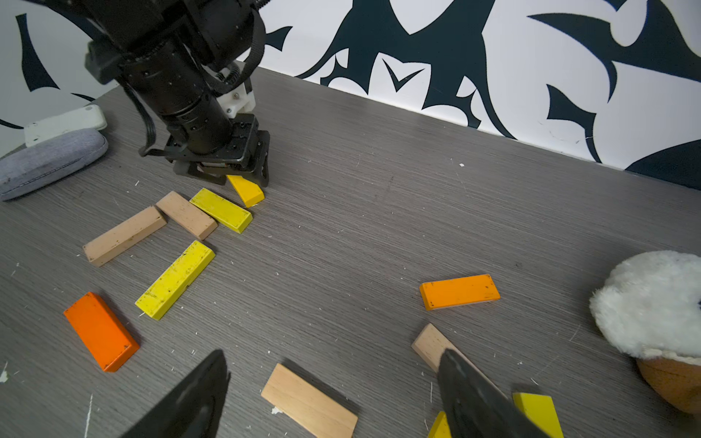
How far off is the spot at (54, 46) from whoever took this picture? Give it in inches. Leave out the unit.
19.4
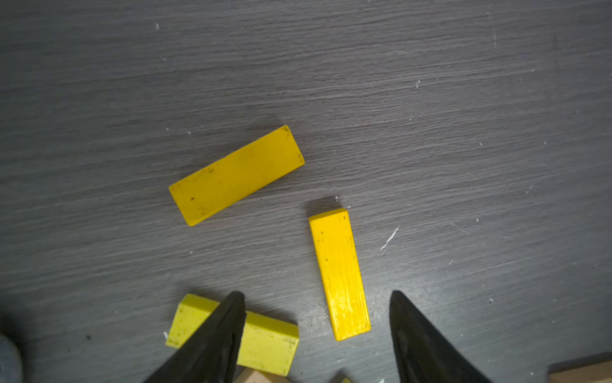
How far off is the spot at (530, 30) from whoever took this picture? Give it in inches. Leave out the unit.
7.5
